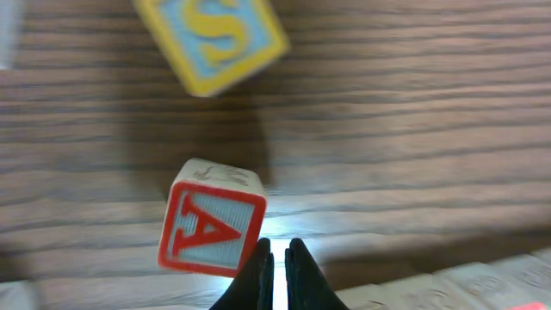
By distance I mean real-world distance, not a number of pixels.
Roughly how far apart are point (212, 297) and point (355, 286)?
6.8cm

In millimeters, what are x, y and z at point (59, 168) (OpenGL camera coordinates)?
(-81, -5, -103)

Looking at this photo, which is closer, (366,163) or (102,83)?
(102,83)

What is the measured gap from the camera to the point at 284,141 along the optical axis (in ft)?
0.38

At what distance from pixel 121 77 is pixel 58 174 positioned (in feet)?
0.14

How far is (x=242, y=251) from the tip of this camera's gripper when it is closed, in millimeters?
12

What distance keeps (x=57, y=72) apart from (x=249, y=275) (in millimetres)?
96

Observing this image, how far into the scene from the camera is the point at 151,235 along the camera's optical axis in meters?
0.11

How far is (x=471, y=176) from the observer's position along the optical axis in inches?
5.32

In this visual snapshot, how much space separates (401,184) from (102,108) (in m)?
0.13

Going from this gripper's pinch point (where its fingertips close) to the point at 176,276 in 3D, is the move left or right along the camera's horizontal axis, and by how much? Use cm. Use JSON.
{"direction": "left", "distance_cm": 4.2}

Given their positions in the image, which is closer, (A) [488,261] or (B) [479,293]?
(B) [479,293]

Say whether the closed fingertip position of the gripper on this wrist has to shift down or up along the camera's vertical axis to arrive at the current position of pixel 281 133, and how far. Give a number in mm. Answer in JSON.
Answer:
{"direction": "up", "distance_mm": 42}

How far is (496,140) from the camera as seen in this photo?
134 millimetres

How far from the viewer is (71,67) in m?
0.10

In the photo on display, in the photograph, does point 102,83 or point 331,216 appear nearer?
point 102,83

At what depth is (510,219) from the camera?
144 mm

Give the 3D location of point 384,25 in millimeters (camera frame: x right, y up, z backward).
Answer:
(44, 53, -114)

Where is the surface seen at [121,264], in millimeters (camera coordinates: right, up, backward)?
(-64, -45, -113)

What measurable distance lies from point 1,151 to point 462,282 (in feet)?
0.66

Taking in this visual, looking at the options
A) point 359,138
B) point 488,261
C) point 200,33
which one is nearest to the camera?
point 200,33

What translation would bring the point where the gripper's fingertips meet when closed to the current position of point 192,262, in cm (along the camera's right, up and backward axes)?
(-2.6, 0.0, 0.7)

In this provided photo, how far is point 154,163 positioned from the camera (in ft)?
0.35

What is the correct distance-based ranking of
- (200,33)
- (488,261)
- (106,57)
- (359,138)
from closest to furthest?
(200,33) → (106,57) → (359,138) → (488,261)

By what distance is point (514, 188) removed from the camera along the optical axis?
14.1 centimetres

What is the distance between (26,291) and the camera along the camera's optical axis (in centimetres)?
10.7

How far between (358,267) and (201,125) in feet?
0.32
